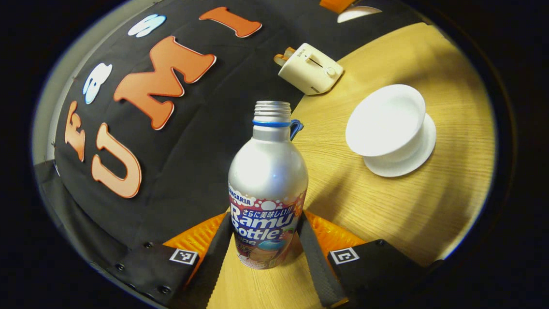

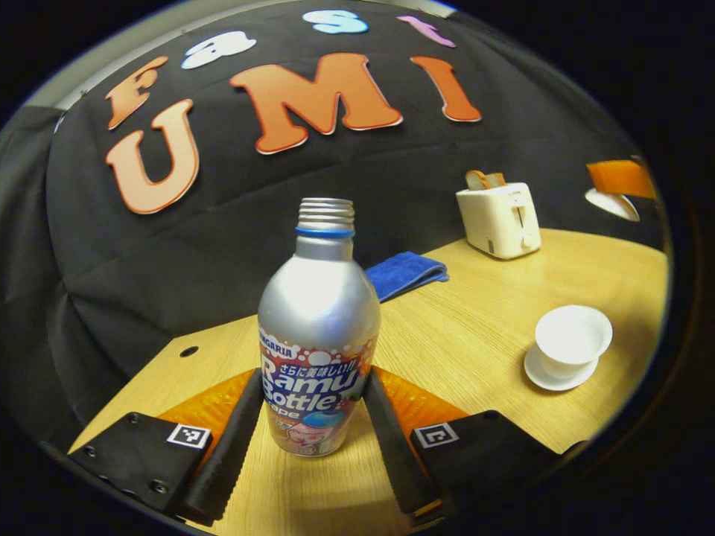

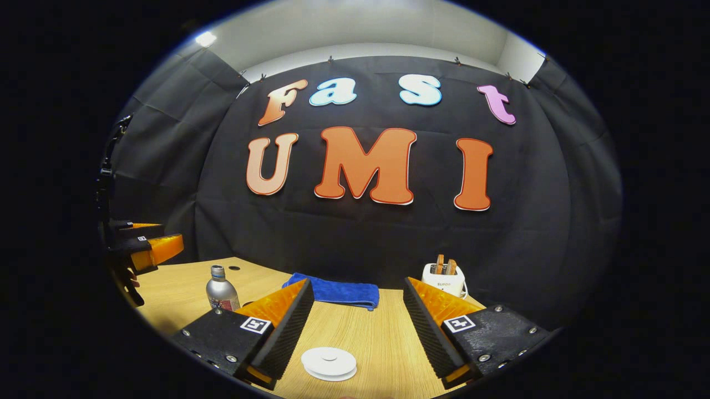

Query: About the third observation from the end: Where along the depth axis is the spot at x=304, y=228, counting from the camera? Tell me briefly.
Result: Roughly 116 millimetres from the viewpoint.
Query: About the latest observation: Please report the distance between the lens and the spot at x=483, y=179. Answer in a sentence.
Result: I'd say 510 millimetres.
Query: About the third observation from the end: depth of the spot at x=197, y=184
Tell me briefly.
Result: Looks like 491 millimetres.
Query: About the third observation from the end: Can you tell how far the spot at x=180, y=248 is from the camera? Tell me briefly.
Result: 71 millimetres.
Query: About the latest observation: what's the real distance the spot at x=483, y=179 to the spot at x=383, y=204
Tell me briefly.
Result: Somewhere around 390 millimetres.
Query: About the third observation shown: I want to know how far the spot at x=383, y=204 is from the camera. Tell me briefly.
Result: Looks like 609 millimetres.
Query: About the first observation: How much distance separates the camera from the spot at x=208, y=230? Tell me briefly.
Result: 102 millimetres, roughly.
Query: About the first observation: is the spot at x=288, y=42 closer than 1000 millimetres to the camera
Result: yep
